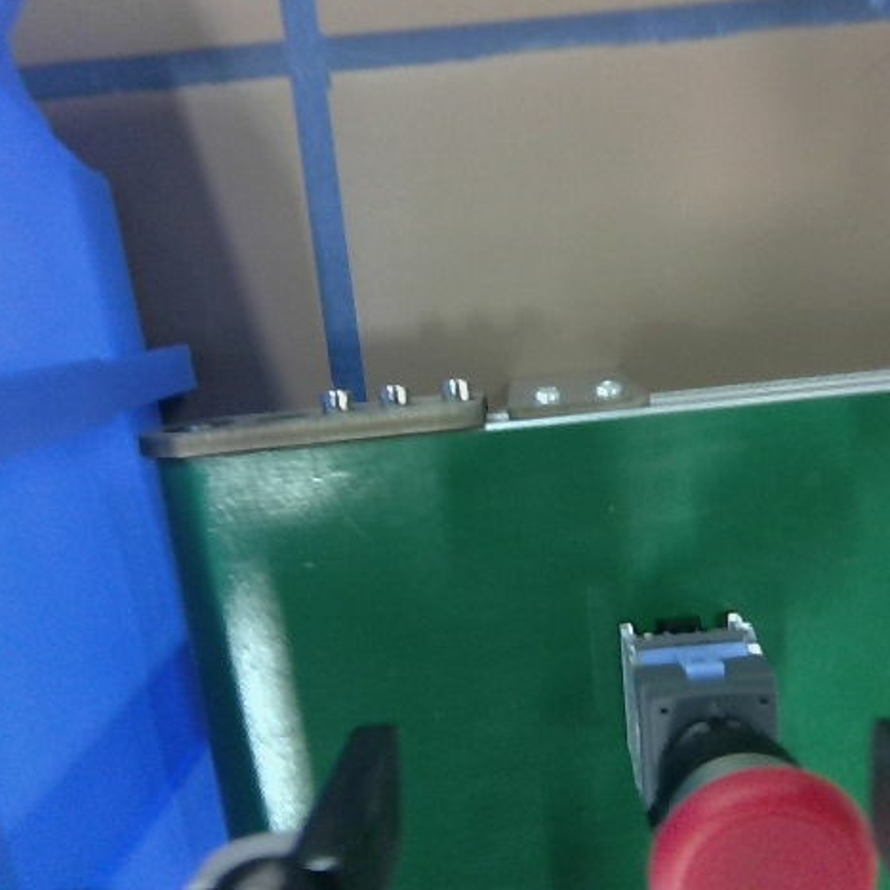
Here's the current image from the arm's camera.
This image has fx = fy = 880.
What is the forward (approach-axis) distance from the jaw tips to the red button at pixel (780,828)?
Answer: 0.9 centimeters
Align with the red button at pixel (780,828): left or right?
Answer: Right
